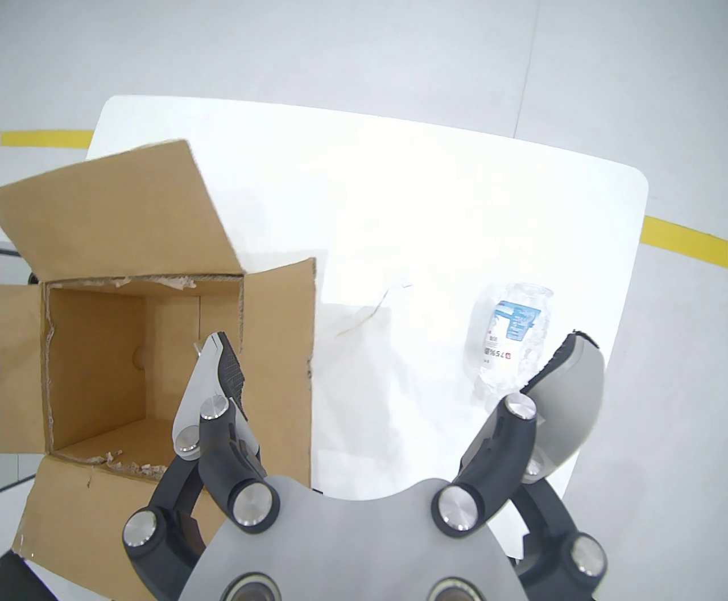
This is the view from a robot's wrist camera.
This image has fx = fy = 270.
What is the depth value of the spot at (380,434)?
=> I'd estimate 41.6 cm.
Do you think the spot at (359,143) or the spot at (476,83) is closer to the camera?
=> Going with the spot at (359,143).
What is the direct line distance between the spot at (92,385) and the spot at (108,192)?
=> Estimated: 31.3 cm.
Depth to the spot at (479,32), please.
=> I'd estimate 101.9 cm.
